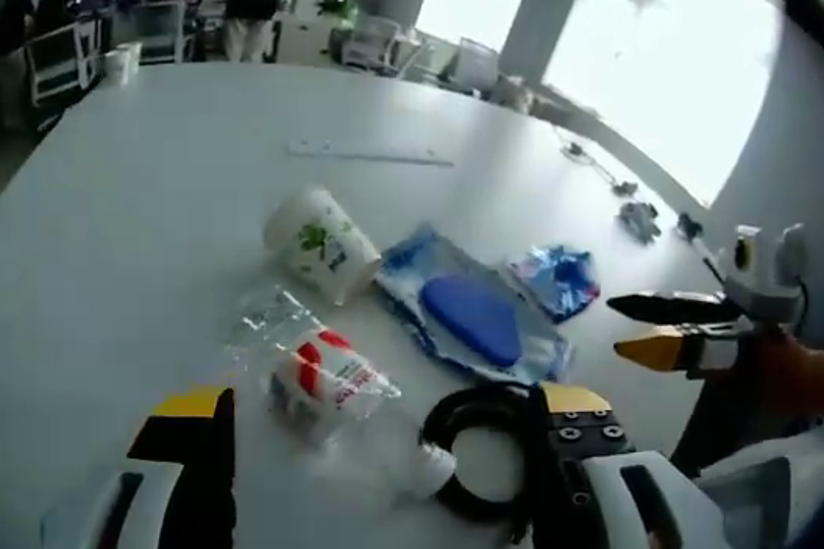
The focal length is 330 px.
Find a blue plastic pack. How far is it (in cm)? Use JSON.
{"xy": [565, 272], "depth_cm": 37.3}
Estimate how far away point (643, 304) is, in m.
0.220
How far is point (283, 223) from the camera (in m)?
0.250
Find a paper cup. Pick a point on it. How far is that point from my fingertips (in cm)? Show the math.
Where the fingertips would meet: at (364, 377), depth ≈ 12.4 cm
Paper cup: at (312, 233), depth ≈ 24.7 cm
Forward = object depth - fingertip depth = 24.7 - 12.4 = 12.3 cm
Right of the fingertips ≈ -4.1 cm
Down from the fingertips ≈ -6.3 cm
Distance = √(forward² + right² + down²) = √(12.3² + (-4.1)² + (-6.3)²) = 14.4 cm
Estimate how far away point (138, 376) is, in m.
0.174
